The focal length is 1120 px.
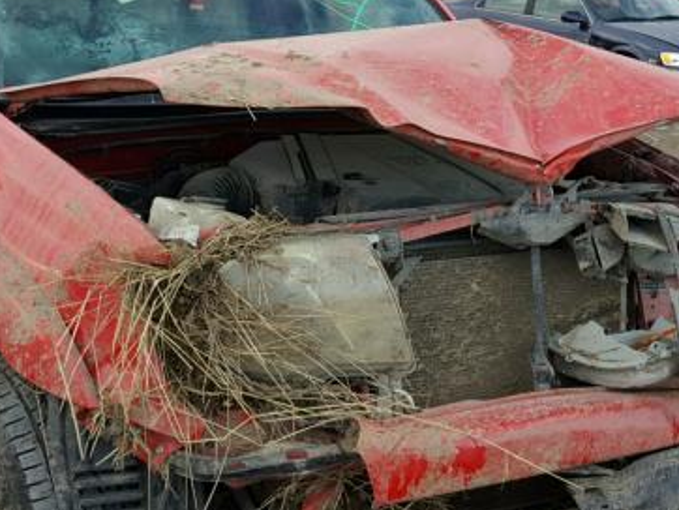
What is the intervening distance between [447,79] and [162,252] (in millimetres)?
929

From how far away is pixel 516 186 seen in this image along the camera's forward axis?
10.4ft

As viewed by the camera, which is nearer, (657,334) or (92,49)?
(657,334)

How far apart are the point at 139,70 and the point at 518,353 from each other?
1201 millimetres

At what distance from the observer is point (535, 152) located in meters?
2.62

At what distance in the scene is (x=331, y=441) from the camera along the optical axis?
2.24 meters

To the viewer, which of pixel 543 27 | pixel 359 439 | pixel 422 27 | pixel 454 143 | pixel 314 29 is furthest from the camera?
pixel 543 27

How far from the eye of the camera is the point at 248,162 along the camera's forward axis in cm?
337

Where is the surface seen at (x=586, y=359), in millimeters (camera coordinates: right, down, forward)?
(572, 242, 2591)

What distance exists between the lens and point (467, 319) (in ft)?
9.08

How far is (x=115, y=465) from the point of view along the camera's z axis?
230cm

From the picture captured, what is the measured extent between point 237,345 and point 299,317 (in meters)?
0.15

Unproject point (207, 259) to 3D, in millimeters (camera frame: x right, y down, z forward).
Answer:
(-281, 10, 2365)

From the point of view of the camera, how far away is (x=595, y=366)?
254 centimetres

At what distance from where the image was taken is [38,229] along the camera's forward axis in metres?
2.54

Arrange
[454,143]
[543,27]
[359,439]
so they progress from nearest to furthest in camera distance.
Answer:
[359,439] → [454,143] → [543,27]

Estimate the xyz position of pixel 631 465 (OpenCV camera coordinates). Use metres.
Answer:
(0.63, 0.46, 2.41)

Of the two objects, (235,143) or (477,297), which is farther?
(235,143)

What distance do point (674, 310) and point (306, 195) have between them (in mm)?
1110

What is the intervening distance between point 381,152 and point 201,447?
1494mm

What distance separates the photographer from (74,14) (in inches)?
141

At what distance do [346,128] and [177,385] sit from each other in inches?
59.6

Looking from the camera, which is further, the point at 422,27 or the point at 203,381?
the point at 422,27
